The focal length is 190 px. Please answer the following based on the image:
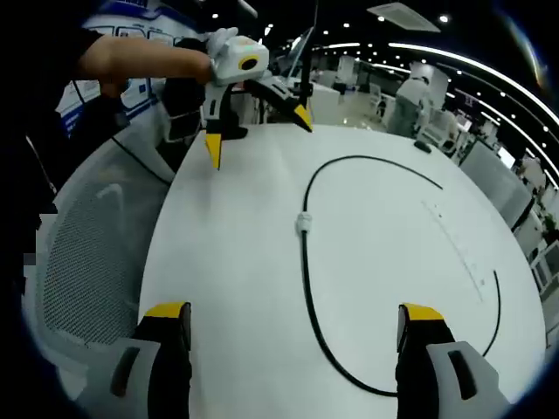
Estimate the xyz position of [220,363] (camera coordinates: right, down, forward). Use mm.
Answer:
(-70, 156, 141)

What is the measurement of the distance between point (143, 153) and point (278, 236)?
0.33 metres

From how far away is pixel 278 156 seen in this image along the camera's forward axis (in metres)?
0.43

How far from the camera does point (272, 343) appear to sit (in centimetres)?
16.6

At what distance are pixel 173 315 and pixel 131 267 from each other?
21.7 cm

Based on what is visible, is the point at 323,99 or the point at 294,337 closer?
the point at 294,337

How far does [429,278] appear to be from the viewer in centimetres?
22.6

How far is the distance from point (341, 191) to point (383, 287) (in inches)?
8.00

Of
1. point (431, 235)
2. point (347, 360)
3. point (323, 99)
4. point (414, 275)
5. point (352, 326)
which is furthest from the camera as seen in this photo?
point (323, 99)

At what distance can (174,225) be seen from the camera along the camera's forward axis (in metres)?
0.26

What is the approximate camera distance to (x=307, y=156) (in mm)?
443

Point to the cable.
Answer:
(307, 288)

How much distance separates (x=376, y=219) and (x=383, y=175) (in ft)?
0.61

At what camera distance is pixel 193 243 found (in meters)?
0.24

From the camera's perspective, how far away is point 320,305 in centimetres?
20.1

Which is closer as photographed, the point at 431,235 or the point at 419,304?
the point at 419,304

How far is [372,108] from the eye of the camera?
3844 mm

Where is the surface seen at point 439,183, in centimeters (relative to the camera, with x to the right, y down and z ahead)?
(51.6, -11.1, 46.0)
